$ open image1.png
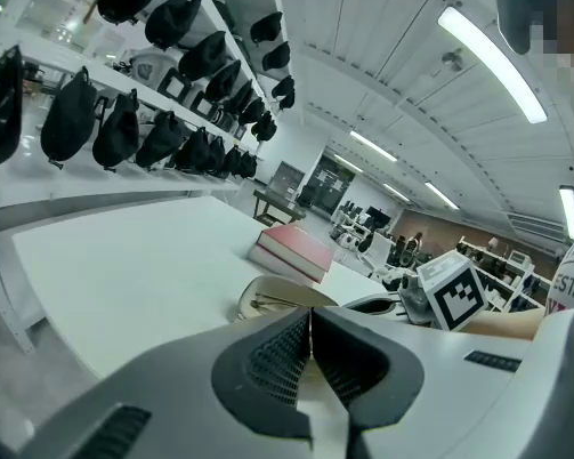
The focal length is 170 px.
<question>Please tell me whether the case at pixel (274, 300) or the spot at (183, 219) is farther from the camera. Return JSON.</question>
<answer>{"answer": "spot at (183, 219)"}</answer>
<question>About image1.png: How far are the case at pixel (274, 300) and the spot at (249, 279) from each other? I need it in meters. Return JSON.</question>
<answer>{"answer_m": 0.085}</answer>
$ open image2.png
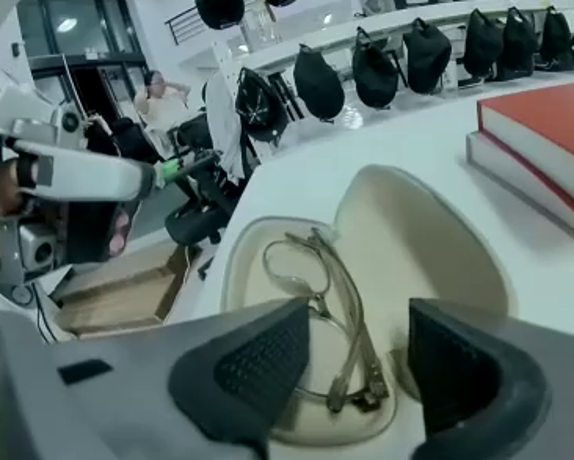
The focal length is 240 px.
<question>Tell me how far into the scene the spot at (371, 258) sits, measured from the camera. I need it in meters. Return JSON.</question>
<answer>{"answer_m": 0.172}</answer>
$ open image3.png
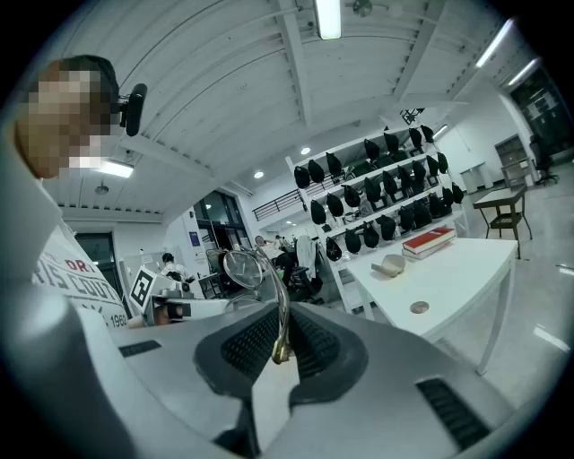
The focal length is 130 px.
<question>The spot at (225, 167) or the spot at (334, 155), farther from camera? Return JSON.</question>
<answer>{"answer": "spot at (225, 167)"}</answer>
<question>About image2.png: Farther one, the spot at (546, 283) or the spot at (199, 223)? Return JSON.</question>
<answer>{"answer": "spot at (199, 223)"}</answer>
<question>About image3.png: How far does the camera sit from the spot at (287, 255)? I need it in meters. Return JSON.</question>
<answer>{"answer_m": 2.594}</answer>
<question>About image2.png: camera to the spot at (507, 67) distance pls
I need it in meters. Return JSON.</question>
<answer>{"answer_m": 0.524}</answer>
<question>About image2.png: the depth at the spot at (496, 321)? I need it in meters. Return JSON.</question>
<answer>{"answer_m": 0.067}</answer>
